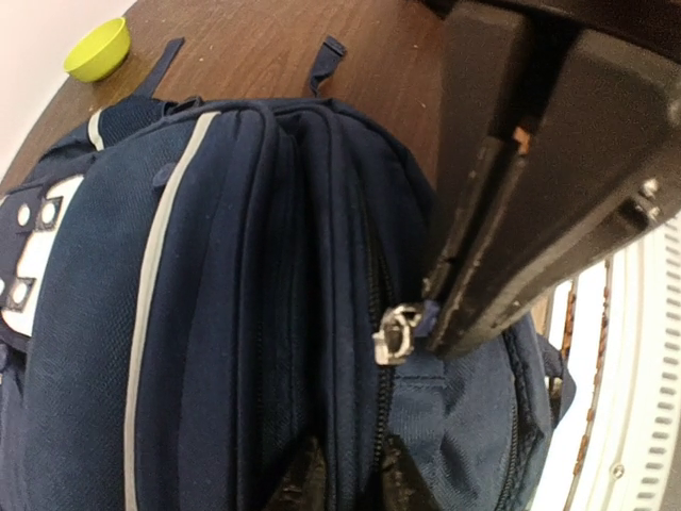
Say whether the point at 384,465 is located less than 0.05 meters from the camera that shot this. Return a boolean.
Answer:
False
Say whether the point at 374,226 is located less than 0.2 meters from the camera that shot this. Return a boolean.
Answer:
True
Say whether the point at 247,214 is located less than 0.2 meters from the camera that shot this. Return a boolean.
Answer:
True
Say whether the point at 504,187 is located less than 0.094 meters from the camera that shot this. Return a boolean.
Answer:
True
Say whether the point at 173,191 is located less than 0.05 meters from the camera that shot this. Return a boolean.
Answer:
False
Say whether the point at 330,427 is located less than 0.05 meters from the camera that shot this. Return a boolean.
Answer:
False
